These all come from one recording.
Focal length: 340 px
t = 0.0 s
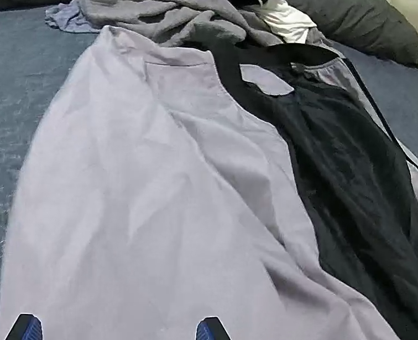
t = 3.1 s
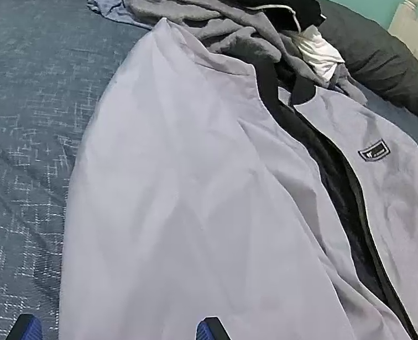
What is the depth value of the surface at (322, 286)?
180 mm
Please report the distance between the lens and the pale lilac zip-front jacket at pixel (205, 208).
194 mm
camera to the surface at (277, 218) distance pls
207 mm
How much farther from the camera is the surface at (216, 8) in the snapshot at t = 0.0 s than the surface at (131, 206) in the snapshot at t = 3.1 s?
394 mm
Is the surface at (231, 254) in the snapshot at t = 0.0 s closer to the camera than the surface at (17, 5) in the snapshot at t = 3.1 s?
yes
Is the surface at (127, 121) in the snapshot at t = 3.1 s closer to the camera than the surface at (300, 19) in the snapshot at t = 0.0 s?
yes
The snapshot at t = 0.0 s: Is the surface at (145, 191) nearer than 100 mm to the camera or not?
no
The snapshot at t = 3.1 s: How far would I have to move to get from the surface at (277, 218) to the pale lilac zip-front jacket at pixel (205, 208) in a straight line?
48 mm
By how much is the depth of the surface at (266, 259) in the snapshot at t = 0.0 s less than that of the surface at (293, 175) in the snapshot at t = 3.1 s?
76 mm
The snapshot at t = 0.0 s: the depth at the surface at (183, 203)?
199 mm
